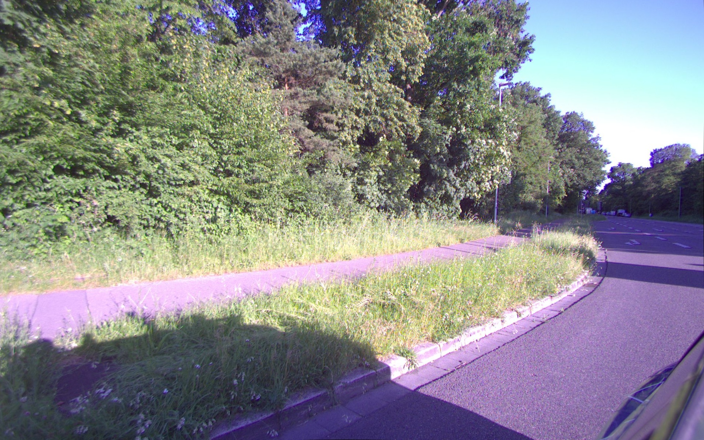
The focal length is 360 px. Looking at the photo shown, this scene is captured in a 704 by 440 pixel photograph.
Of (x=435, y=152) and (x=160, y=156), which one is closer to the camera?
(x=160, y=156)

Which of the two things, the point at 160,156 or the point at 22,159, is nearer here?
the point at 22,159

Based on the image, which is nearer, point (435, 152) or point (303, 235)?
point (303, 235)

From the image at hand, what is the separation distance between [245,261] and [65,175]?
3.75 meters

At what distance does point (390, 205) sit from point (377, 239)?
12.0 feet

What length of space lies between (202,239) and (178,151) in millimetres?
1949

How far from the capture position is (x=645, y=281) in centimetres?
813

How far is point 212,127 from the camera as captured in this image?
31.4 ft

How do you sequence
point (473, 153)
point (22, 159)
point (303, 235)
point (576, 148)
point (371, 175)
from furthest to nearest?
point (576, 148) > point (473, 153) > point (371, 175) > point (303, 235) > point (22, 159)

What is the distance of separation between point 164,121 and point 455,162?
1352cm

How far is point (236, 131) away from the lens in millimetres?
9440

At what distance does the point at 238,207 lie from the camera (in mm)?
9123

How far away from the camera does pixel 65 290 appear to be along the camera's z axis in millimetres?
5467

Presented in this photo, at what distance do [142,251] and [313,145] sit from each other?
8.55 m

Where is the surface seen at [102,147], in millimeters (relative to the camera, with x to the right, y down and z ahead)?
(-5015, -1338, 7471)

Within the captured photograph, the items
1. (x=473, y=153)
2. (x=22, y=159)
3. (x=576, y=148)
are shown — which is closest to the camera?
(x=22, y=159)

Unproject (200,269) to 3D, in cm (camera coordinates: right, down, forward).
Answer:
(-283, 99, 702)

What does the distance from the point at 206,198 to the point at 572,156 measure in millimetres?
70904

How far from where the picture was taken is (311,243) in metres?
9.54

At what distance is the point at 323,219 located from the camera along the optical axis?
11.6 m

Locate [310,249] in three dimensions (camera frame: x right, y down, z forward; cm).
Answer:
(-94, 81, 922)

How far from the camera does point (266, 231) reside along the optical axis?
368 inches

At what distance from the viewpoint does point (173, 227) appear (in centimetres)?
763
